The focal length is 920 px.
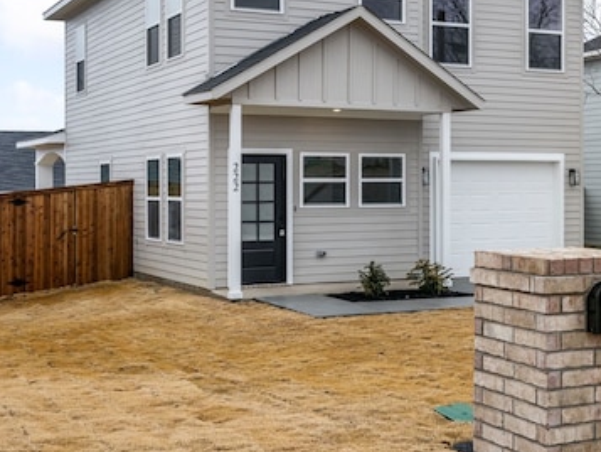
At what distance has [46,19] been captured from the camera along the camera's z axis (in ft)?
70.6

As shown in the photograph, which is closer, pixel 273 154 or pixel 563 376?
pixel 563 376

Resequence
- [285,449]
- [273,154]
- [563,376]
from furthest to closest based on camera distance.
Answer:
[273,154] → [285,449] → [563,376]

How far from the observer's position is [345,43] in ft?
44.0

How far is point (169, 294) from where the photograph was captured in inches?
579

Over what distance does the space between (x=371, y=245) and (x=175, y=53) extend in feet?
14.8

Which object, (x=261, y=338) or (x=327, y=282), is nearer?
(x=261, y=338)

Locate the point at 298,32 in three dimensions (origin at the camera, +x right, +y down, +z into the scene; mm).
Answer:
(-26, -2928, 13939)

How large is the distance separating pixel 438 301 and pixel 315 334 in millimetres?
3232

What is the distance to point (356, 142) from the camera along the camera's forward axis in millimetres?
14961

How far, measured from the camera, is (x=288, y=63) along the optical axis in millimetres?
13040

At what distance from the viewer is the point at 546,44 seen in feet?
55.7

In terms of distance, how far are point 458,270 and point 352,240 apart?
2461 millimetres

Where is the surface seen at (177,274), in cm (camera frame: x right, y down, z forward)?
(-199, 77, 1526)

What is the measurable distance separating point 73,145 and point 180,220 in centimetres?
739

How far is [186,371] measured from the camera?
8979 millimetres

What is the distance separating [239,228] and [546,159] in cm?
659

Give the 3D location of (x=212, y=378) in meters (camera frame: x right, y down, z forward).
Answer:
(-0.79, 1.38, 8.56)

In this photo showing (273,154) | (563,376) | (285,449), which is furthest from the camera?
(273,154)

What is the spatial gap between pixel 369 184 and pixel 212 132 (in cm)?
282

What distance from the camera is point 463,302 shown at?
44.1 feet

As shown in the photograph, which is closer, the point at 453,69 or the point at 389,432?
the point at 389,432

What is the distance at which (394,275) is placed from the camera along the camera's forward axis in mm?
15340
